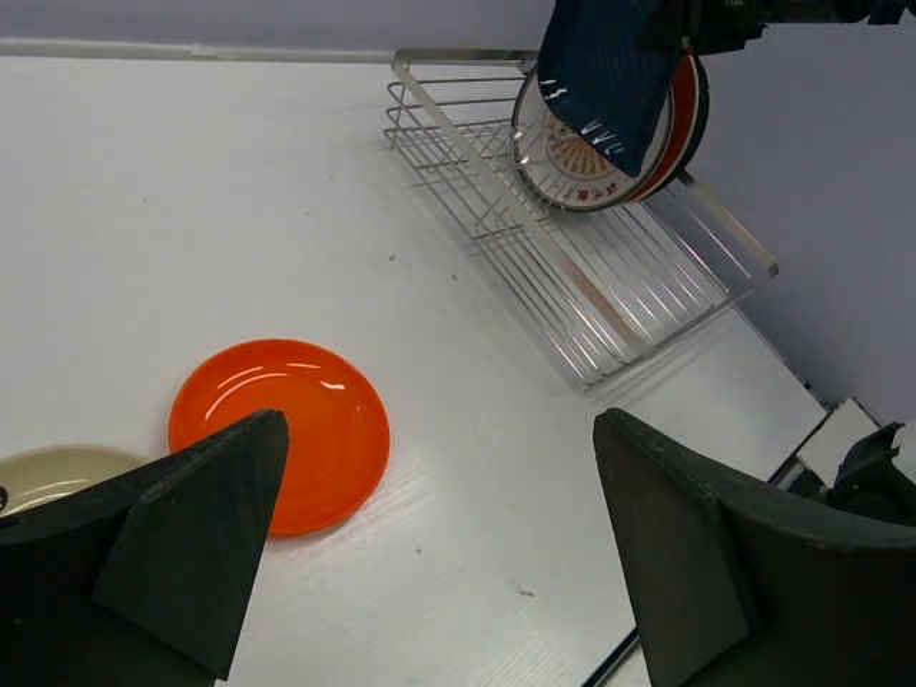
[request] If I'm looking through this camera, how far away is the small cream plate at (57, 473), in centimetres?
[reply] 32.5
[request] How far in front of the tool tip does the orange plate at (331, 445) sit along the gripper's axis, ignoring sideways offset, in centimetres?
[reply] 12.3
[request] The small cream plate at (57, 473) sideways from the fingers: how far, in centimetres? Use signs: + is right.
[reply] -23.1
[request] how much to nudge the hand left or right for the orange plate at (331, 445)
I need it in centimetres. Positive means right.
[reply] -8.9
